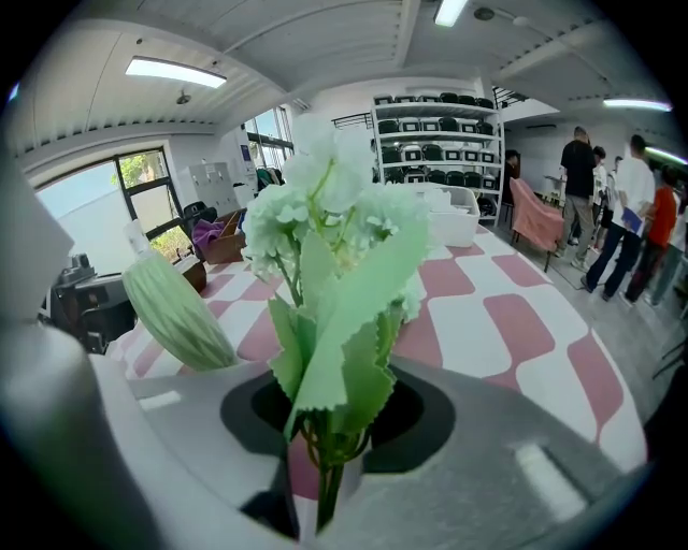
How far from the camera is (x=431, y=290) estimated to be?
0.583 ft

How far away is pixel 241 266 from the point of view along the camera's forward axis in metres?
0.34

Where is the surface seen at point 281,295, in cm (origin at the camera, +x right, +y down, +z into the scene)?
(-8.6, 3.6, 22.2)

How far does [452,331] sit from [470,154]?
294.4cm

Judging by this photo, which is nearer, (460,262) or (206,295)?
(460,262)

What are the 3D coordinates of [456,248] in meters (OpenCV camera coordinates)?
(0.197, -0.038, 0.244)

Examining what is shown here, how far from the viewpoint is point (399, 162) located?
1948 mm

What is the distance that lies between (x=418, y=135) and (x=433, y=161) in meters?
0.43

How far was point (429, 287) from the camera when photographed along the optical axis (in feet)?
0.60

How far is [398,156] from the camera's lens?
1.93m

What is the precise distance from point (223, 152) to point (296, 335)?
4608 millimetres

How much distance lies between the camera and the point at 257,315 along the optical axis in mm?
194

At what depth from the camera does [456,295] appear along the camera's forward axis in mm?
161

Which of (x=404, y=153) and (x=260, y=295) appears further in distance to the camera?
(x=404, y=153)

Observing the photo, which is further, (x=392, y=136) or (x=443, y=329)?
(x=392, y=136)

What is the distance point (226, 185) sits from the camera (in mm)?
2542

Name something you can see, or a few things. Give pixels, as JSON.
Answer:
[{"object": "ribbed light green vase", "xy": [176, 313]}]

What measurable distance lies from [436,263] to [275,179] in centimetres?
507.9
